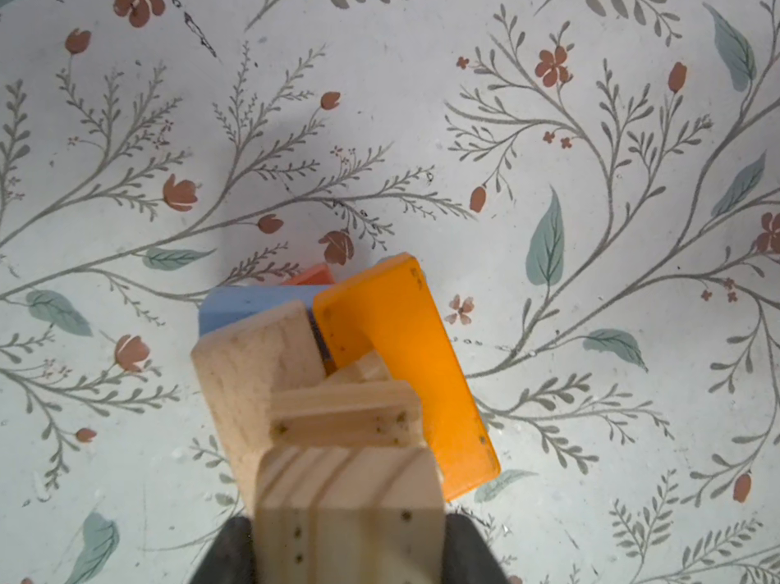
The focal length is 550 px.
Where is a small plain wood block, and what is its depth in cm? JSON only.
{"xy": [347, 529], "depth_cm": 8.1}
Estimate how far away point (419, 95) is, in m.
0.192
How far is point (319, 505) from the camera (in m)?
0.082
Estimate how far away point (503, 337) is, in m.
0.203
